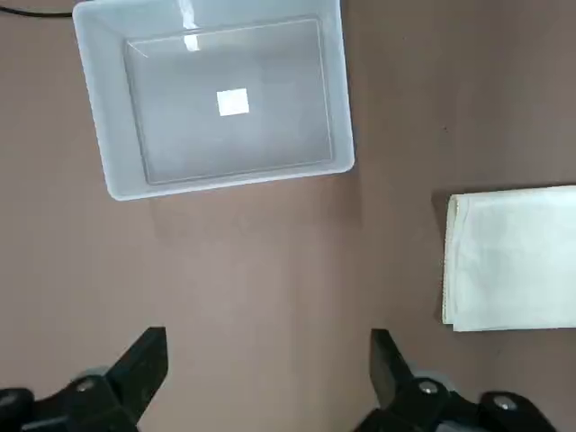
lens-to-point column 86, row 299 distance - 57.3 centimetres.
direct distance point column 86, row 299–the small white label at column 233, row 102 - 40.1 centimetres.
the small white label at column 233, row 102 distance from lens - 53.4 centimetres.
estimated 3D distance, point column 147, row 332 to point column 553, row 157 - 63.9 centimetres.
